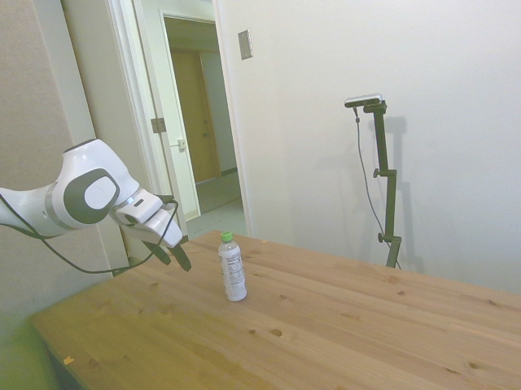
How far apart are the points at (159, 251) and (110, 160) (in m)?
0.272
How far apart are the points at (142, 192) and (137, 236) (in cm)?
13.4
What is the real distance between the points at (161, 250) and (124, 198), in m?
0.203
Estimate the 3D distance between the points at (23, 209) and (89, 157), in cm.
14.6
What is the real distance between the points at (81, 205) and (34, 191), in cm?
12.8
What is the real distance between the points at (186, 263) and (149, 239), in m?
0.103
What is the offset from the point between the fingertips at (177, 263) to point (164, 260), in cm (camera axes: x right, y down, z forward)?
-3.6, -0.4, 2.0
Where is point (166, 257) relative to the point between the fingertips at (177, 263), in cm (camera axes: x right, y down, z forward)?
-3.3, -1.1, 2.3
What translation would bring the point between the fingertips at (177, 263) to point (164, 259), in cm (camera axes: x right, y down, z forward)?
-3.7, -0.6, 1.8
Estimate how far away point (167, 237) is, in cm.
65.3
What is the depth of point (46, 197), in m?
0.555
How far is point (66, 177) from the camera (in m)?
0.560
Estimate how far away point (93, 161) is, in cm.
59.7
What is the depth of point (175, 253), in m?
0.716
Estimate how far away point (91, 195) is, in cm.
56.1
